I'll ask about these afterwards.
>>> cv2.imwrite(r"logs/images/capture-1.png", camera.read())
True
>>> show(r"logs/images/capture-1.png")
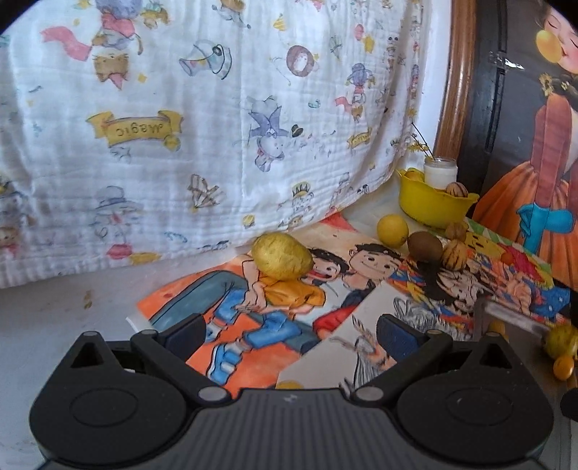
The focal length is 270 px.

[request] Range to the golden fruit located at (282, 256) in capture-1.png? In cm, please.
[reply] ~29 centimetres
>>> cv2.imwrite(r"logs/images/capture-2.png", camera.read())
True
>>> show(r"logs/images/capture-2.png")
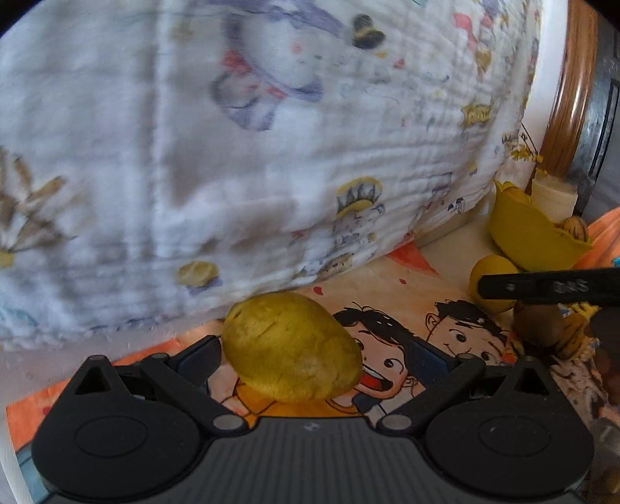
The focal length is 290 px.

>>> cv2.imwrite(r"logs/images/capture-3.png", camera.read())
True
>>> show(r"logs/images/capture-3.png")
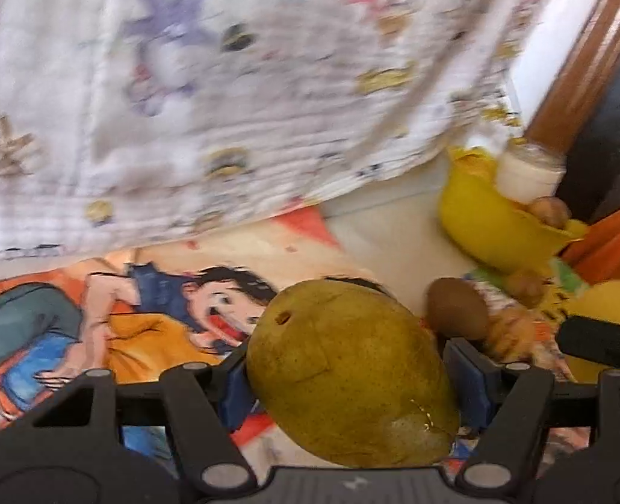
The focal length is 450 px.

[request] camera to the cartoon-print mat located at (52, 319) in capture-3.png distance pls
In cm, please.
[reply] ~22 centimetres
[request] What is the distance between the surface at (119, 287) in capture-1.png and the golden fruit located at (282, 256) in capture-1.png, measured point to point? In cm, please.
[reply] ~17 centimetres
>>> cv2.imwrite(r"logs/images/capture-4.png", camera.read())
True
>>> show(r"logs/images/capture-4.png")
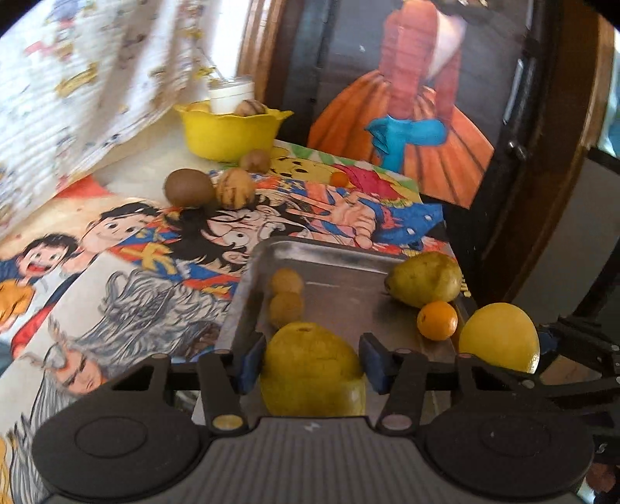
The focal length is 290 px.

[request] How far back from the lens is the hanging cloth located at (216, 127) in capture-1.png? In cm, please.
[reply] ~19 centimetres
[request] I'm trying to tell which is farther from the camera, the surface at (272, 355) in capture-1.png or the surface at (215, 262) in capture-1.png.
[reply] The surface at (215, 262) in capture-1.png
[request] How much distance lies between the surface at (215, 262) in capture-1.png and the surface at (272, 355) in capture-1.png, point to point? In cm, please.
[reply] ~14 centimetres
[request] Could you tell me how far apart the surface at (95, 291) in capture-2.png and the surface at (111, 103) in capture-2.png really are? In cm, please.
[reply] ~6 centimetres
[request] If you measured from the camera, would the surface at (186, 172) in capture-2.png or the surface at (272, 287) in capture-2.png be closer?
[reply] The surface at (186, 172) in capture-2.png
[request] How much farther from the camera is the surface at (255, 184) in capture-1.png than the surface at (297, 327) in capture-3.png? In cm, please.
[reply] 14 centimetres
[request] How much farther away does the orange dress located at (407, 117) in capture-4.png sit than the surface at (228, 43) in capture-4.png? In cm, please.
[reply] ~26 centimetres
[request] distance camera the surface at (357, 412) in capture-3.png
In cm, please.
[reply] ~10 centimetres
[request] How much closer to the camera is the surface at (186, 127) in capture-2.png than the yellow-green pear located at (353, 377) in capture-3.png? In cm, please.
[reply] 4 centimetres
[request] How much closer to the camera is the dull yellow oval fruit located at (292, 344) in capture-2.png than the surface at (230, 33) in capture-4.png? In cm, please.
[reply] 35 centimetres
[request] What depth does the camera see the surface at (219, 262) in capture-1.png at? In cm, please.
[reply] ~31 centimetres
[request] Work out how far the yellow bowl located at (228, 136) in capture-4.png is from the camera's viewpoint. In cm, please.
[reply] ~42 centimetres
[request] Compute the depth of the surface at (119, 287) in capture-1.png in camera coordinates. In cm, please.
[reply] ~21 centimetres
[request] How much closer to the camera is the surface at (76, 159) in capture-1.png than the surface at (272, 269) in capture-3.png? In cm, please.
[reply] 23 centimetres
